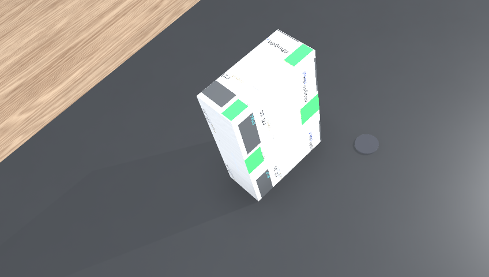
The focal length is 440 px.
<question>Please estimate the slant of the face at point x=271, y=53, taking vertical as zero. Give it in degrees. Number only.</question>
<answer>90</answer>
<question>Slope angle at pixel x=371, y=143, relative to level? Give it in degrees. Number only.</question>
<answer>0</answer>
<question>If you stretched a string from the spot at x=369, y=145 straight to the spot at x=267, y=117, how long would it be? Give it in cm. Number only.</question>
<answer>13.9</answer>
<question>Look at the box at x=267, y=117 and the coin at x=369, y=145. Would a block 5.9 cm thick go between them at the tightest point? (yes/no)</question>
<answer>No</answer>
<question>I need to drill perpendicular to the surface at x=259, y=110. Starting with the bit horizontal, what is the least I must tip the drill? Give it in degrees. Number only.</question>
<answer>0</answer>
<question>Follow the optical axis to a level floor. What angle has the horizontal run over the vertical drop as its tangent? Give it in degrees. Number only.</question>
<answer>36</answer>
